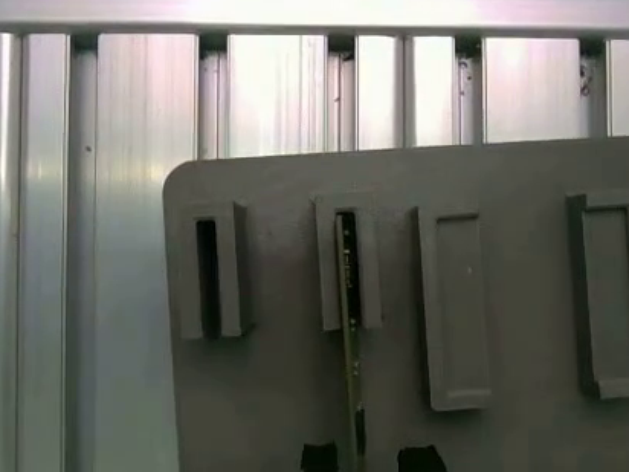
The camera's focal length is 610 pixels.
Seen from the camera, the ribbed aluminium table at (29, 294) lies at a depth of 7.3 inches.
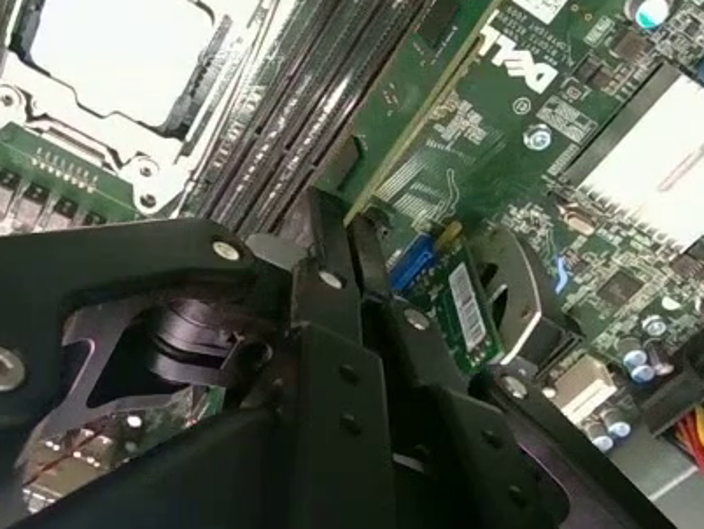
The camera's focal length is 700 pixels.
Seen from the camera, the CPU socket at (126, 28) lies at a depth of 7.4 inches.
